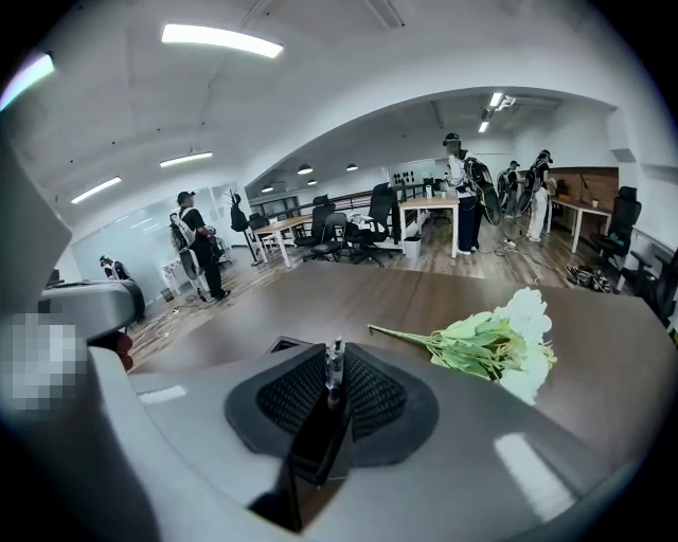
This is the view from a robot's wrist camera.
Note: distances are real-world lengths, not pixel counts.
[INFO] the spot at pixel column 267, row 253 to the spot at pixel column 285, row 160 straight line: 244 centimeters
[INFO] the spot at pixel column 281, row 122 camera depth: 260 centimeters
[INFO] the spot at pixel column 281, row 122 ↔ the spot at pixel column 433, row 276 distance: 404 centimeters
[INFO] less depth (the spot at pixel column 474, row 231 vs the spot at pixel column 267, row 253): The spot at pixel column 474, row 231
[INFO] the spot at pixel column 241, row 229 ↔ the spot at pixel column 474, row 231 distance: 416 centimeters
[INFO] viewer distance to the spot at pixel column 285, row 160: 325 centimeters
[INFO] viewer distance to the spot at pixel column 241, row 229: 302 centimeters
